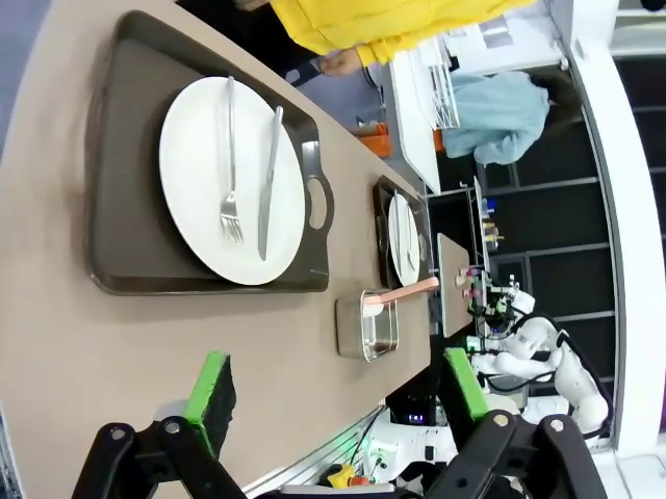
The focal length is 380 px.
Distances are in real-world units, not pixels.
distance from the spot at pixel (353, 168) to the spot at pixel (317, 238)	0.27 meters.
distance from camera to the spot at pixel (317, 238)	0.59 meters.
which nearer the spot at pixel (582, 29) vs the spot at pixel (468, 238)	The spot at pixel (582, 29).
the spot at pixel (45, 266) distance from viewpoint	0.24 meters.
the spot at pixel (353, 168)/the spot at pixel (541, 18) closer to camera	The spot at pixel (353, 168).
